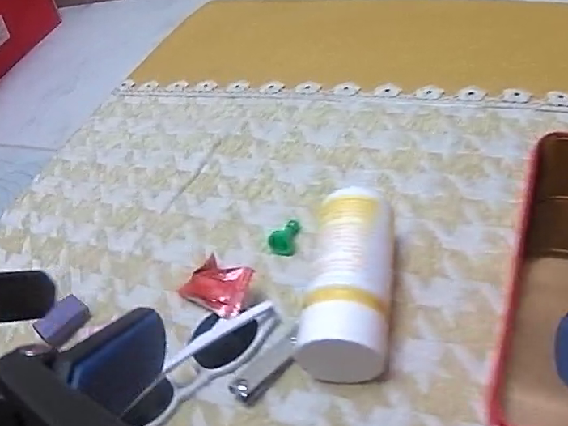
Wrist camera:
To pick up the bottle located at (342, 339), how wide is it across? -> 4.1 centimetres
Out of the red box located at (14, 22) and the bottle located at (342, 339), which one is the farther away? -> The red box
